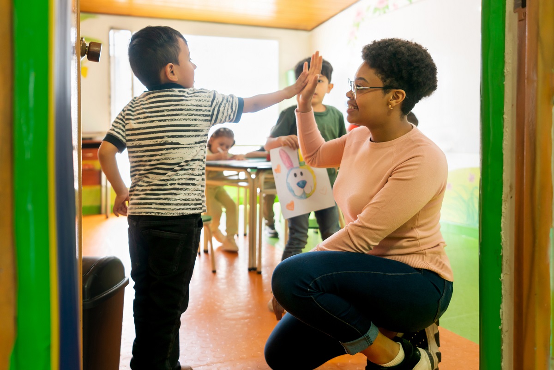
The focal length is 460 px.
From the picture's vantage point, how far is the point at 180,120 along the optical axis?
1.41 meters

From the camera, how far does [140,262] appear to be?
4.70ft

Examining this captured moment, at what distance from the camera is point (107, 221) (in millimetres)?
5332

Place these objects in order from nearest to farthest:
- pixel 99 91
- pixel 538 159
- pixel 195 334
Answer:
pixel 538 159 < pixel 195 334 < pixel 99 91

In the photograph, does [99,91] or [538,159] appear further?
[99,91]

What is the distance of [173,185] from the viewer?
1398mm

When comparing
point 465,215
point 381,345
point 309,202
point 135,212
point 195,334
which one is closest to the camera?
point 381,345

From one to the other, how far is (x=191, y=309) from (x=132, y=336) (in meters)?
0.40

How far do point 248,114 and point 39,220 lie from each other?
6.67m

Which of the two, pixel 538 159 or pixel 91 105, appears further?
pixel 91 105

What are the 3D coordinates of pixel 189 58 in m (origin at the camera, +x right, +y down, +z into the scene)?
(-0.29, -0.42, 1.52)

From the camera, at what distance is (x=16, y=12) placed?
0.50 m

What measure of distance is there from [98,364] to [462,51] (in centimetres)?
398

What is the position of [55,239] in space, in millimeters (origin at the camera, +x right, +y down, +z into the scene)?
(-263, 65, 545)

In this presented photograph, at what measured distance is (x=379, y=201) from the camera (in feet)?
4.03

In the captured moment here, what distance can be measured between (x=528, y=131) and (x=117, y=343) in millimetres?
1174

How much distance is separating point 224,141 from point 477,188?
232cm

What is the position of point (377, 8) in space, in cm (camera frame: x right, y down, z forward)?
(118, -208, 540)

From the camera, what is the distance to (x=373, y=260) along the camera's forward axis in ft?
4.00

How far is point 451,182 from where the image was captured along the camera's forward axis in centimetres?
444

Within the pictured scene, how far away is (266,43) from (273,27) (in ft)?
0.96

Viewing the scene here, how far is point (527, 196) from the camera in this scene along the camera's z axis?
82cm

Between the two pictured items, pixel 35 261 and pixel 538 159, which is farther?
pixel 538 159
